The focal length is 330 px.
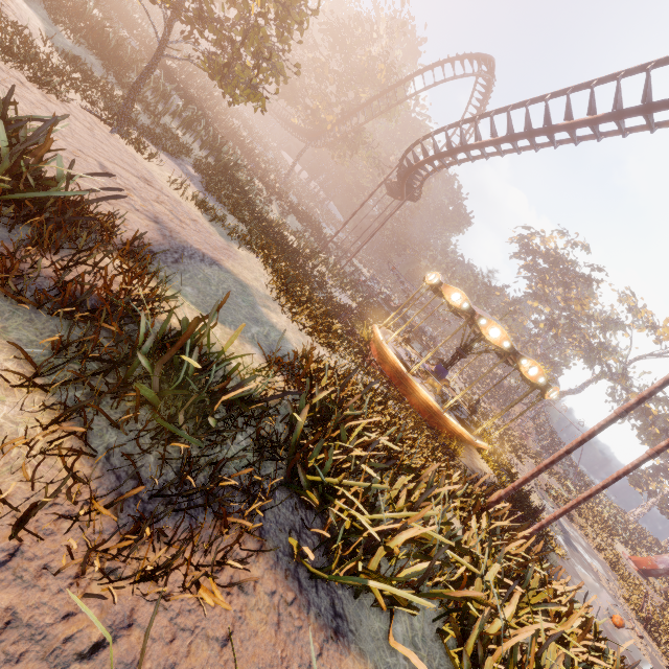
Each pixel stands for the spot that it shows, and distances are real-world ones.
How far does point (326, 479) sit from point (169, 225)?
20.6 feet

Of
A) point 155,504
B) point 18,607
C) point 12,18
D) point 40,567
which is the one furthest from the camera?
point 12,18

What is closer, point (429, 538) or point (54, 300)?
point (54, 300)

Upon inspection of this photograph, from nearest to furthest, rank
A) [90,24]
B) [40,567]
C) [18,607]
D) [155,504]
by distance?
[18,607], [40,567], [155,504], [90,24]

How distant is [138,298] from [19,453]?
251 centimetres

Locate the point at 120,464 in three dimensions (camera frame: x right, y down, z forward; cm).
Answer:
(-177, 108, 277)

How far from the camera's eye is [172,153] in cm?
1203

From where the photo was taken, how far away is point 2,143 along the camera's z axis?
3805 millimetres

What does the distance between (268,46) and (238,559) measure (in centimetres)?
1205

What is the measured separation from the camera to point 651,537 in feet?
194

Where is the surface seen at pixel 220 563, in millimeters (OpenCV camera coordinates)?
(-918, 1841, 2684)

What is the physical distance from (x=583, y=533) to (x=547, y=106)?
1250 inches

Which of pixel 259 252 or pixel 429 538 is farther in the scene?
pixel 259 252

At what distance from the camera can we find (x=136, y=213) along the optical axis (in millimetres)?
6449

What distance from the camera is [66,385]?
114 inches

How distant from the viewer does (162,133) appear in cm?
1146

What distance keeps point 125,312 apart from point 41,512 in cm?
257

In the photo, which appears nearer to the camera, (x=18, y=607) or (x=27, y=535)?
(x=18, y=607)

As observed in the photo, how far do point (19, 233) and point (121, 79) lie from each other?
1209 centimetres

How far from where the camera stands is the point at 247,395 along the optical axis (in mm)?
4355

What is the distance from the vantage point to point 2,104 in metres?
4.53

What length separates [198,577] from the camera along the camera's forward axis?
232 centimetres

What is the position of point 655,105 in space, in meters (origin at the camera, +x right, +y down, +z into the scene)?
(10.95, -7.81, 11.39)
